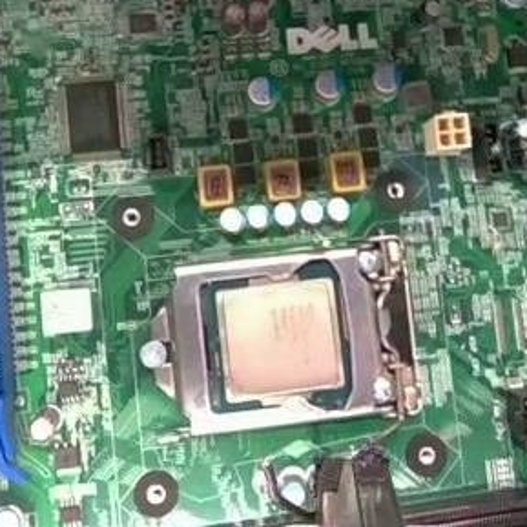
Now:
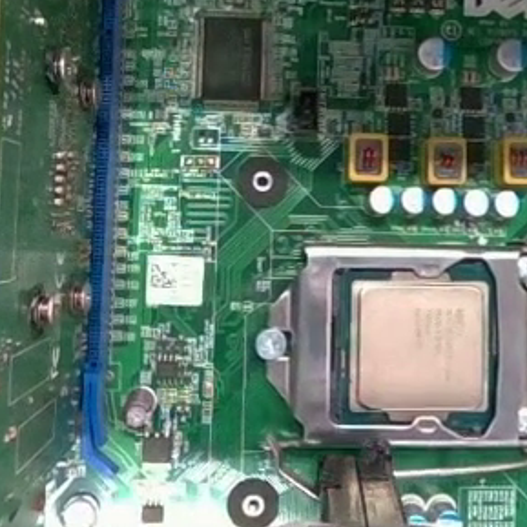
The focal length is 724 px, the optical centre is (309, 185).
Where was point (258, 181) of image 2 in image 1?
[127, 217]
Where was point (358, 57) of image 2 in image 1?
[201, 101]
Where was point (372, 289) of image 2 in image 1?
[233, 296]
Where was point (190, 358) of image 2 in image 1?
[87, 375]
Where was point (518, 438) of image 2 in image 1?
[375, 406]
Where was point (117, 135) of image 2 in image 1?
[1, 195]
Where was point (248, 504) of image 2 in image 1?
[152, 493]
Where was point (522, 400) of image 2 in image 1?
[375, 373]
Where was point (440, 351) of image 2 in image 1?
[297, 340]
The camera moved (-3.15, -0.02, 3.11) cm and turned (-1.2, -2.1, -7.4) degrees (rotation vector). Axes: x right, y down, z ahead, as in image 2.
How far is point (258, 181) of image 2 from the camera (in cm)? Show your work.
In image 1: (127, 217)
Lens distortion: small
Corrected for the turn = (127, 217) rotated by (1.2, 2.1, 7.4) degrees = (153, 180)
Disparity in x = 153 - 258 = -105 px
Pixels from centre = 153 - 309 = -156 px
Depth = (focal length * move right - pixels from centre * move ahead) / disparity = (724 * (-3.15) - (-156) * 3.11) / (-105) = (-2280.6 - (-485.16)) / (-105) = -1795.44 / (-105) = 17.1 cm
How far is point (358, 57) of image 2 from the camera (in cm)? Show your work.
In image 1: (201, 101)
Lens distortion: small
Corrected for the turn = (201, 101) rotated by (1.2, 2.1, 7.4) degrees = (240, 75)
Disparity in x = 240 - 358 = -118 px
Pixels from centre = 240 - 309 = -69 px
Depth = (focal length * move right - pixels from centre * move ahead) / disparity = (724 * (-3.15) - (-69) * 3.11) / (-118) = (-2280.6 - (-214.59)) / (-118) = -2066.01 / (-118) = 17.5 cm
